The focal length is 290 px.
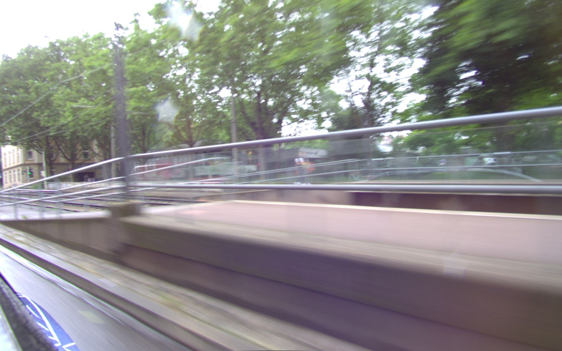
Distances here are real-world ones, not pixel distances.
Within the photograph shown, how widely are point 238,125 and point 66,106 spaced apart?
22144mm

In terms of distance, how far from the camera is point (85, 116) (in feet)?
92.5

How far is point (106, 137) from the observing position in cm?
3972

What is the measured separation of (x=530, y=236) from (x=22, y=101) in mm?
52242

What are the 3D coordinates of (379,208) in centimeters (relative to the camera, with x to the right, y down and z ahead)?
(395, 127, 1125)

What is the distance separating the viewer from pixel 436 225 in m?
3.26

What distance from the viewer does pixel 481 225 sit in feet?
10.3

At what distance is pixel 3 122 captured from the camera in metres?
39.5

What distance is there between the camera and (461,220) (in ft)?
11.3

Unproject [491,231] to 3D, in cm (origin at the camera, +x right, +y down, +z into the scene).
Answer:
(209, 54, 284)

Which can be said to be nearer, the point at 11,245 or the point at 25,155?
the point at 11,245

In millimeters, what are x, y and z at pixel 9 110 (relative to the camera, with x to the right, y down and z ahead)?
(-36810, -8562, 40187)

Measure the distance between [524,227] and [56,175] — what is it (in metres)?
75.3

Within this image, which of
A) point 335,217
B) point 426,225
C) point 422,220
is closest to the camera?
point 426,225

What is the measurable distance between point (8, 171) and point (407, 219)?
84141 millimetres

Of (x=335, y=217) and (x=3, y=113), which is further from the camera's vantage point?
(x=3, y=113)

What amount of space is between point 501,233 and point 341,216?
6.10ft

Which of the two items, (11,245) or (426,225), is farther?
(11,245)

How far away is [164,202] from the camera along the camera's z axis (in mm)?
18470

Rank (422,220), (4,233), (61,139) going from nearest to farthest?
(422,220), (4,233), (61,139)

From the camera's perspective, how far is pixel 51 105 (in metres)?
39.4

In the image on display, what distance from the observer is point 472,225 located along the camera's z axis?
3178 millimetres

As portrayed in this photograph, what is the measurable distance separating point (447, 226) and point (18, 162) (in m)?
78.9
